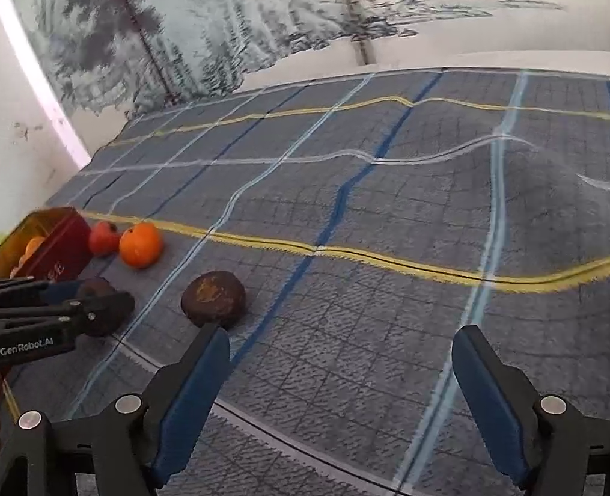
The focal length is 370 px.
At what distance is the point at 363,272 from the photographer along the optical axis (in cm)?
20.2

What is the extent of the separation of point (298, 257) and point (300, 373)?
0.268 ft

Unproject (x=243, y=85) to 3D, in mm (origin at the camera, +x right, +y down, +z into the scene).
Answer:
(-142, -359, 761)

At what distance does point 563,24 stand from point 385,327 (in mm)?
604

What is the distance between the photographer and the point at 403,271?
0.193 meters

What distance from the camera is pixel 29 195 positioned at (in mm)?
988

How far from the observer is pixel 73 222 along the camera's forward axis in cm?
32.2

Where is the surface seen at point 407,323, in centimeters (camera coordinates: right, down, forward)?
(4.8, 3.6, 16.9)

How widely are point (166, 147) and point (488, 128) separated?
45.6cm

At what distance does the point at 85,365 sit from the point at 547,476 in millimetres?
272

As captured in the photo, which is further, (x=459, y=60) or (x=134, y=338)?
(x=459, y=60)

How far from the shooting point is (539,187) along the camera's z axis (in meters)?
0.173

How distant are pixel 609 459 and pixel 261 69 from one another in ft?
2.665

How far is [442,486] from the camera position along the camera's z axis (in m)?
0.109

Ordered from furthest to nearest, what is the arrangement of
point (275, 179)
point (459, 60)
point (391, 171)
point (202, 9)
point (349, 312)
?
point (202, 9)
point (459, 60)
point (275, 179)
point (391, 171)
point (349, 312)

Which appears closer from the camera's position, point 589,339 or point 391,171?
point 589,339

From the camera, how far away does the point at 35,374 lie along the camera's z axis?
23.6 cm

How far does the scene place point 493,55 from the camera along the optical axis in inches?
16.27

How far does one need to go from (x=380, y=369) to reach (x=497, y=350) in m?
0.053

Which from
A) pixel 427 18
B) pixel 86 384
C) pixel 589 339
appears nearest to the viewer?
pixel 589 339

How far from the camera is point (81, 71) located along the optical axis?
2.777 ft

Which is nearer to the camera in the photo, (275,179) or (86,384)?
(86,384)

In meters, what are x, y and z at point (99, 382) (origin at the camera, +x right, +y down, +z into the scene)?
(-0.137, 0.090, 0.207)
